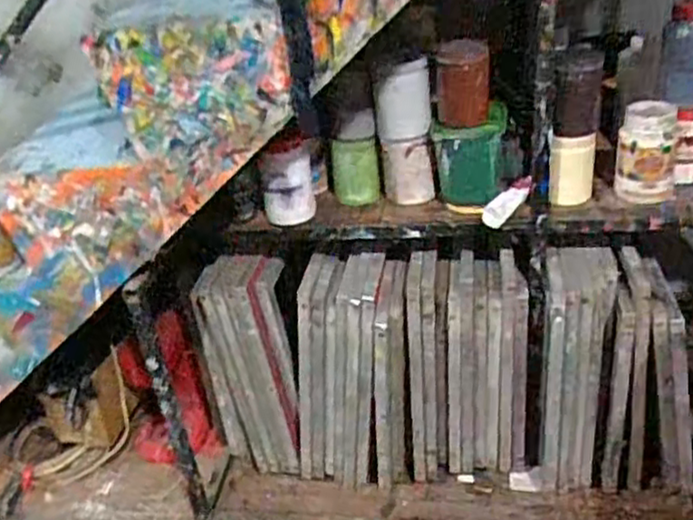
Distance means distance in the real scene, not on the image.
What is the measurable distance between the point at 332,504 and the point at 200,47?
3.480 ft

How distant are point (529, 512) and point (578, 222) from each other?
2.105 ft

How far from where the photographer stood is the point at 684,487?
1.479 metres

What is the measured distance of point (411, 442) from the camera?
62.83 inches

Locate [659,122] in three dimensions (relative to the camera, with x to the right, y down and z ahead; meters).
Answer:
(0.528, -0.231, 1.232)

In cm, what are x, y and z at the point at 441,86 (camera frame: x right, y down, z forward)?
(17.6, -32.1, 134.1)

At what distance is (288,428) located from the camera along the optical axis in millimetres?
1614

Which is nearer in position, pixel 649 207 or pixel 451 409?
pixel 649 207

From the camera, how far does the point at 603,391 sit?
1421 millimetres

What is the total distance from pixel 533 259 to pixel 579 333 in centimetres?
15.9

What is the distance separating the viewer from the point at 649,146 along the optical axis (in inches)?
48.96

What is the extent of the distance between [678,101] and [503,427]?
75.5cm

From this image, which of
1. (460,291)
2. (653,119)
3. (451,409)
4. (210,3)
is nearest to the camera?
(210,3)

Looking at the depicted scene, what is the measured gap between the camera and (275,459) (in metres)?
1.654

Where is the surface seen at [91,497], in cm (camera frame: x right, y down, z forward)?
(-60.7, 56.7, 170.2)

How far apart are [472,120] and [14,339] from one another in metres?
1.023

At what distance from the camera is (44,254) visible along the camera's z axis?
4.212 feet

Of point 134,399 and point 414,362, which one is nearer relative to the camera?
point 414,362

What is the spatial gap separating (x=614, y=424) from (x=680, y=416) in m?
0.124

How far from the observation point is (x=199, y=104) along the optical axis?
1.087 metres

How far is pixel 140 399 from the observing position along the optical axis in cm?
168.5

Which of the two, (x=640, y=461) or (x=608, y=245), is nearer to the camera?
(x=608, y=245)

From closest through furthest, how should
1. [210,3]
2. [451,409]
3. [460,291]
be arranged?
1. [210,3]
2. [460,291]
3. [451,409]
